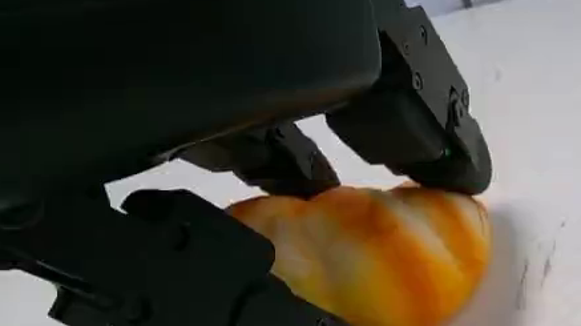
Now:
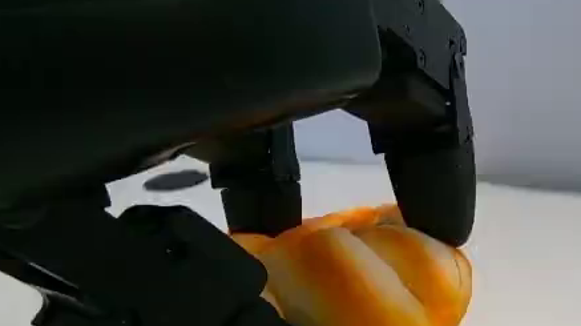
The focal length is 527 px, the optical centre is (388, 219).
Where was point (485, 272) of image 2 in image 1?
[537, 65]
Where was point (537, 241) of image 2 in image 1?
out of view
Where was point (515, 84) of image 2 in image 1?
out of view
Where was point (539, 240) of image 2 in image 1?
out of view
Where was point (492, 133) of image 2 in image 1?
out of view
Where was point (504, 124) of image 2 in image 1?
out of view
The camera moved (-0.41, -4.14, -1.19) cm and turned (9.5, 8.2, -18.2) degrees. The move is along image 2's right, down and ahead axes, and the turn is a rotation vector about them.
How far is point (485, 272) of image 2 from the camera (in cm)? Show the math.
Match in image 1: (537, 65)
Lens distortion: small
Corrected for the turn = (537, 65) rotated by (-9.5, -8.2, 18.2) degrees = (481, 197)
Parallax in y = 197 - 272 = -75 px
Pixels from centre = 197 - 219 = -22 px
Depth = (focal length * move down - pixels from centre * move ahead) / parallax = (527 * (-4.14) - (-22) * (-1.19)) / (-75) = (-2181.78 - 26.18) / (-75) = -2207.96 / (-75) = 29.4 cm
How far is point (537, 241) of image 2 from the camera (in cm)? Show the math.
Match in image 1: out of view, so can't triangulate
Depth by eye ~ 32.5 cm
